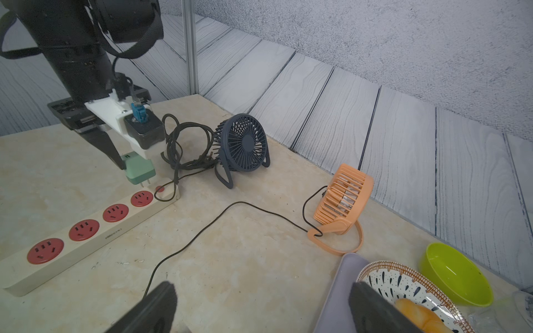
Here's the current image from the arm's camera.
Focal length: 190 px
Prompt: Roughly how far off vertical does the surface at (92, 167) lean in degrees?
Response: 90°

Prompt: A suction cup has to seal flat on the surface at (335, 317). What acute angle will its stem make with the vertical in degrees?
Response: 0°

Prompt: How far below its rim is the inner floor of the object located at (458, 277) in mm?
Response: 43 millimetres

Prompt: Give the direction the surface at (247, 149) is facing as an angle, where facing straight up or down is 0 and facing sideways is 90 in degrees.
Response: 56°

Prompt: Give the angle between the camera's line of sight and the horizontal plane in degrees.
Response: 39°

